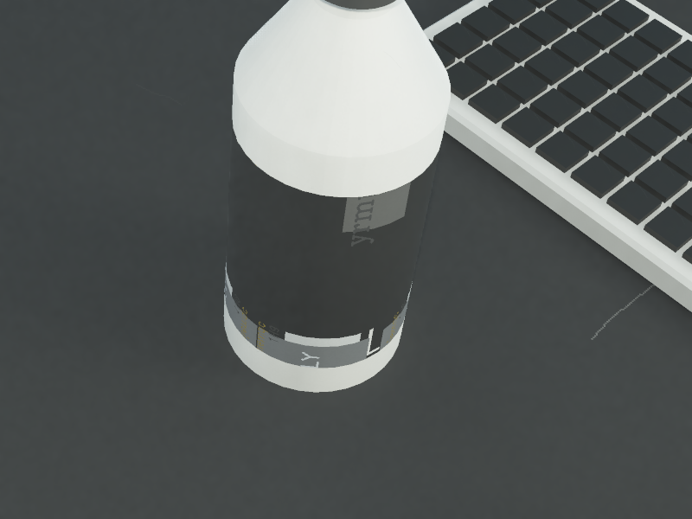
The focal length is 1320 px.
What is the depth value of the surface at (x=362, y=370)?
roughly 47.8cm

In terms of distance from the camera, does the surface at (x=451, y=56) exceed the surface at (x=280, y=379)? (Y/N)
Y

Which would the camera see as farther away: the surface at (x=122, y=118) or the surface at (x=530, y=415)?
the surface at (x=122, y=118)

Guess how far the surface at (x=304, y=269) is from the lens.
roughly 42.9cm

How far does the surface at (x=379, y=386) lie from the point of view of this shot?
roughly 48.4cm

